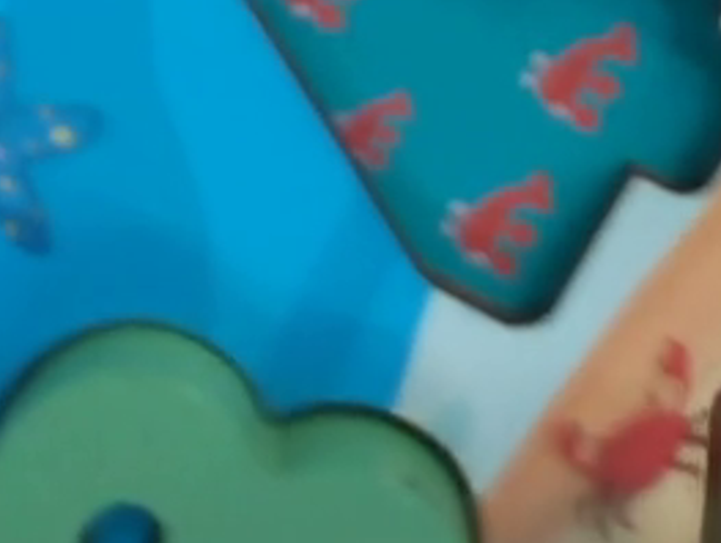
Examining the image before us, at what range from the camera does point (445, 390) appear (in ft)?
0.408

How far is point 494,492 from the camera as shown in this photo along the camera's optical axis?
0.127 metres

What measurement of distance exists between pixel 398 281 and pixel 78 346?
0.93 inches

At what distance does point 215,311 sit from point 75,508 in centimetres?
1.7

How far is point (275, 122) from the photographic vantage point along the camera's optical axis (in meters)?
0.118

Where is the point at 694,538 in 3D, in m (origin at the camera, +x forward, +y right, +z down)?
(0.128, 0.026, 0.020)

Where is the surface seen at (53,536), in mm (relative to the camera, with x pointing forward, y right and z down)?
(121, -22, 19)

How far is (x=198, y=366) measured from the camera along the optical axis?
120 mm

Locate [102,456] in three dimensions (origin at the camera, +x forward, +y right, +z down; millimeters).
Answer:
(119, -18, 13)

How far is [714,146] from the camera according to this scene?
4.72 inches

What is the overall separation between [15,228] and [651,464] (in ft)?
0.164

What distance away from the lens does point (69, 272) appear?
0.122 m

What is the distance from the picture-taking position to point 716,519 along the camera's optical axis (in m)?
0.107

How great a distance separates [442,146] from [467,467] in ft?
0.080

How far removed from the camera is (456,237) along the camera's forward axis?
12.4 cm

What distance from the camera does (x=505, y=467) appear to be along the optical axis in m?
0.126

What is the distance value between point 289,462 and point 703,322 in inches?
1.26
